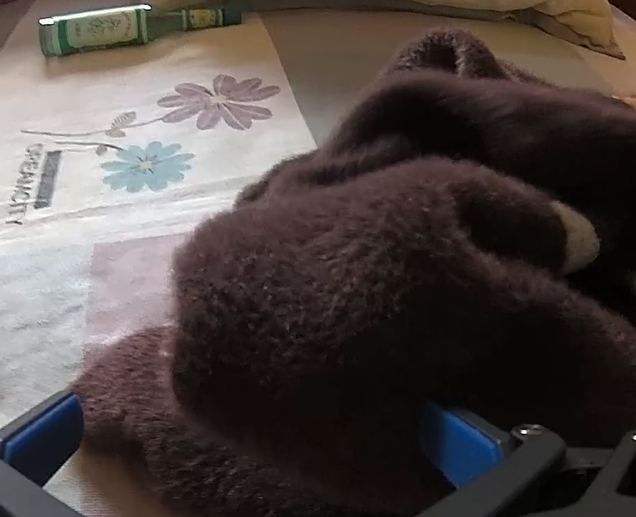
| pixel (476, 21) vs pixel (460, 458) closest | pixel (460, 458) |
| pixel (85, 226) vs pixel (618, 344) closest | pixel (618, 344) |
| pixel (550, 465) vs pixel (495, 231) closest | pixel (550, 465) |
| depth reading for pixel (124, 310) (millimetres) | 290 |
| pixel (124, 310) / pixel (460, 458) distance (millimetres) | 230 |
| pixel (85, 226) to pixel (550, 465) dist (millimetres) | 331 |
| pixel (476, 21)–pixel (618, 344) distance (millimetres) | 605 |
